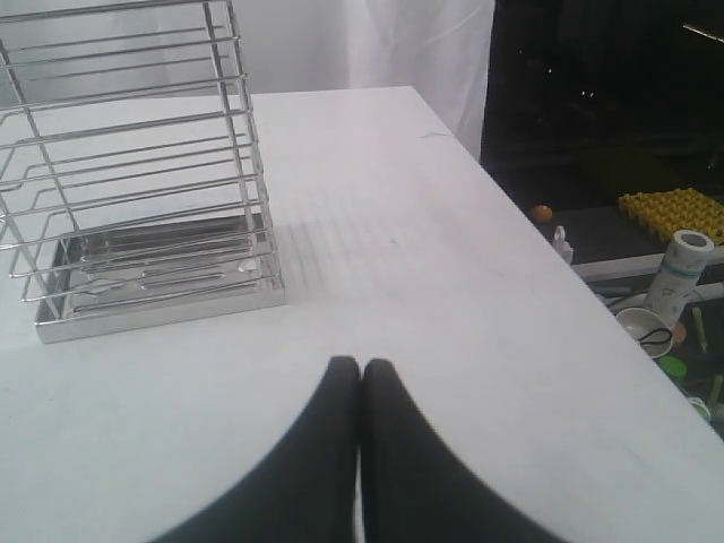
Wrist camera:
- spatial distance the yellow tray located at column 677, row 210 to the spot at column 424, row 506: 2077 mm
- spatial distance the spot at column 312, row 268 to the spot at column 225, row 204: 129 mm
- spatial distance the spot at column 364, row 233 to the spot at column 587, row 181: 1775 mm
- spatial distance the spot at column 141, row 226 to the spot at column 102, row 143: 206 mm
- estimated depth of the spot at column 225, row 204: 515 mm
